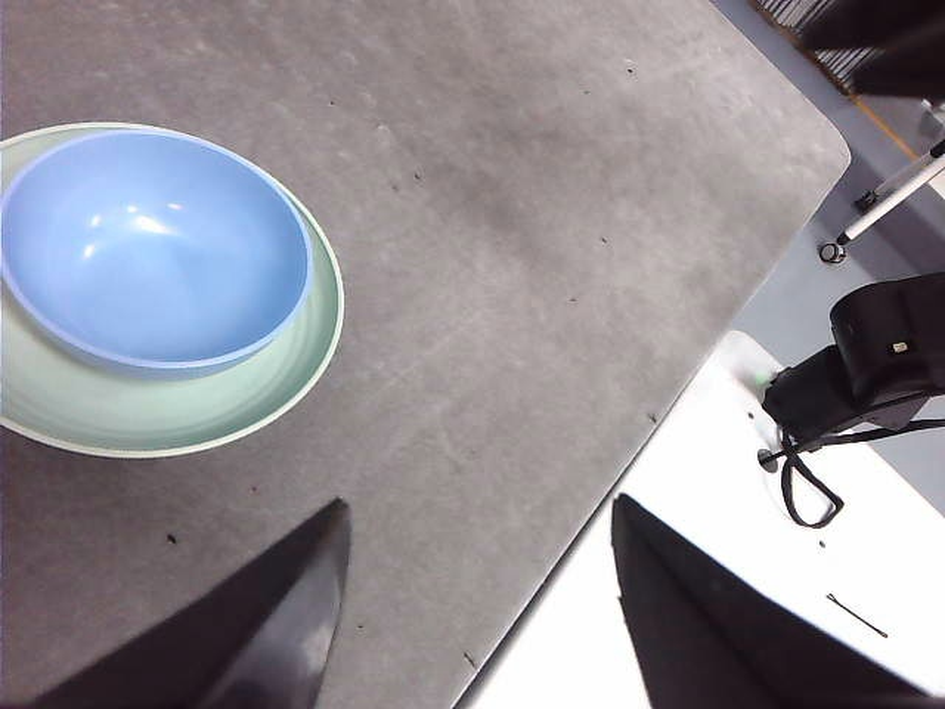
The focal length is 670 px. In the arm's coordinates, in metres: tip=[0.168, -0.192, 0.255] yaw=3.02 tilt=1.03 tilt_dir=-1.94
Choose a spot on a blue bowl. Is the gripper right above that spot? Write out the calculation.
Blue bowl: pixel (149, 244)
Where the gripper would land: (288, 705)
Error right in the picture ≈ -0.113 m
Error up in the picture ≈ 0.211 m
Picture right, in the arm's axes = (cos(yaw), sin(yaw)) = (cos(3.02), sin(3.02)) = (-0.993, 0.121)
Picture up, in the arm's axes = (-sin(yaw), cos(yaw)) = (-0.121, -0.993)
Move = error right × picture right + error up × picture up = -0.113 × (-0.993, 0.121) + 0.211 × (-0.121, -0.993) = (0.087, -0.223) m
New position = tip + move = (0.168, -0.192) + (0.087, -0.223) = (0.255, -0.415) m
Distance to move = √(0.087² + (-0.223)²) = 0.239 m
Lined up (within 0.02 m)? 0.239 ≥ 0.02, so no
